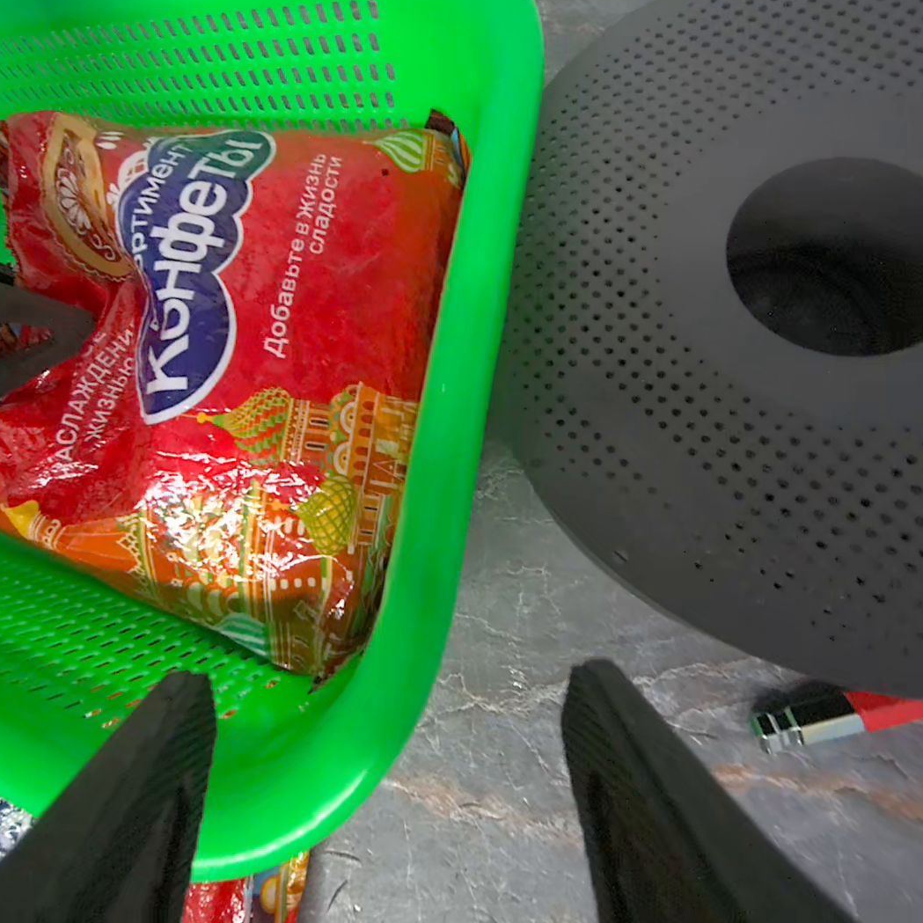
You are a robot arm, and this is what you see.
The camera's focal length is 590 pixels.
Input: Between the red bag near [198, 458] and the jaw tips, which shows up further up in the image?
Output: In the image, the red bag near [198, 458] appears further up.
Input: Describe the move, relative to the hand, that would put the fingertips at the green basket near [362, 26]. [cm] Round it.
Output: The move is 1 centimetre to the left, 10 centimetres up and 20 centimetres forward.
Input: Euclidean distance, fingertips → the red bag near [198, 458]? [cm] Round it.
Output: Looks like 14 centimetres.
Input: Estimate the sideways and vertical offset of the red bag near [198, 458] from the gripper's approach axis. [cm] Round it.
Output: The sideways and vertical offset from the gripper's axis to the red bag near [198, 458] is 7 centimetres left and 3 centimetres down.
